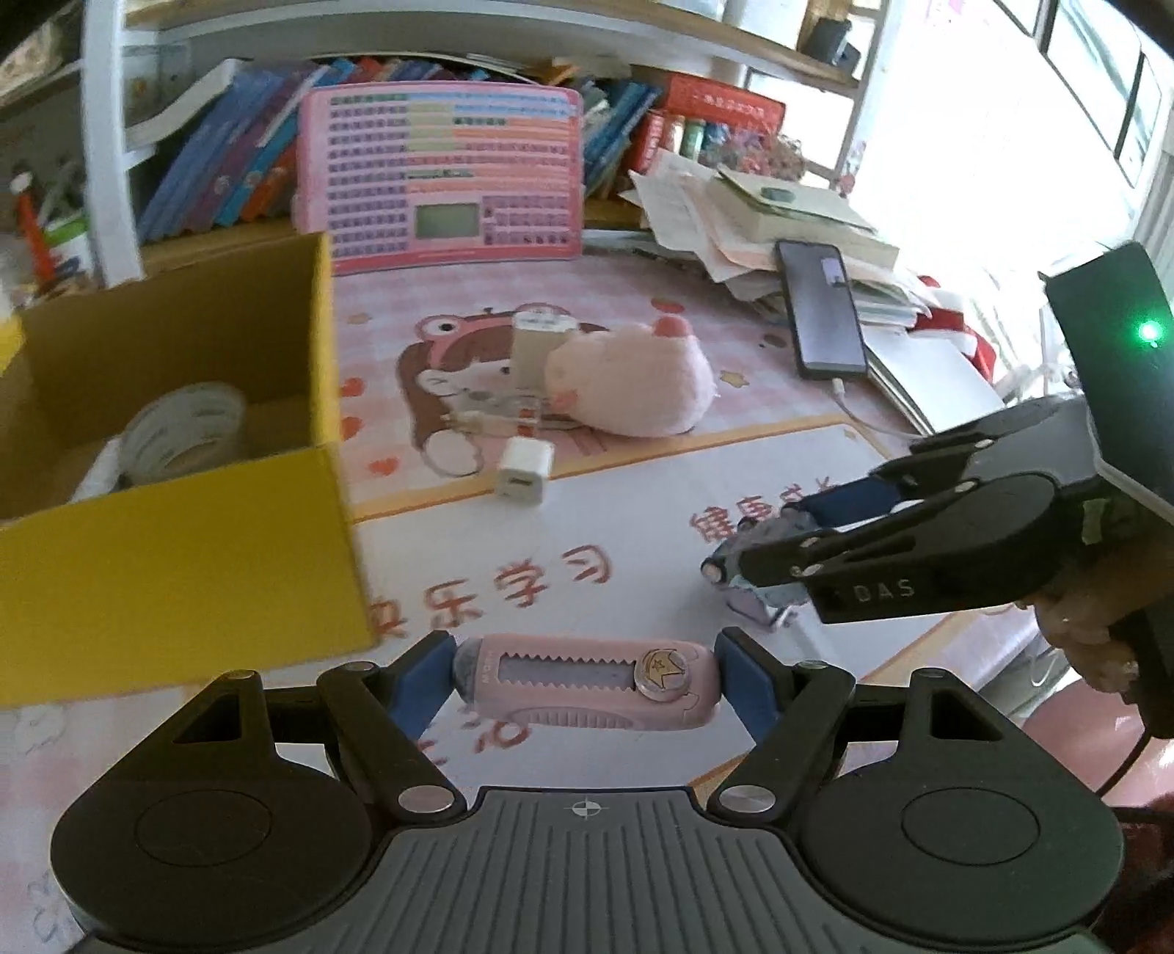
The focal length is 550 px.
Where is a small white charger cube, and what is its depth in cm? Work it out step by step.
Location: (523, 472)
Edge pixels: (516, 503), (532, 438)
Apparent size = sqrt((532 - 516)^2 + (503 - 438)^2) = 67 px
Actual size ≈ 3.8 cm
Depth = focal length * actual size / apparent size = 550 * 3.8 / 67 = 31.2 cm
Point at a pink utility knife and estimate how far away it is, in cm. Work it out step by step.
Location: (584, 681)
Edge pixels: (584, 728), (588, 638)
Apparent size = sqrt((588 - 584)^2 + (728 - 638)^2) = 90 px
Actual size ≈ 2.4 cm
Depth = focal length * actual size / apparent size = 550 * 2.4 / 90 = 14.7 cm
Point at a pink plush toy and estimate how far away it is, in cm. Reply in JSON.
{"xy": [624, 390], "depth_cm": 32.6}
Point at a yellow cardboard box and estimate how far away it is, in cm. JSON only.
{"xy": [169, 558], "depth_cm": 14.3}
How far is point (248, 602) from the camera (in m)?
0.175
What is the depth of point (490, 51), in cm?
56.0
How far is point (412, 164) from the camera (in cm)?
47.3
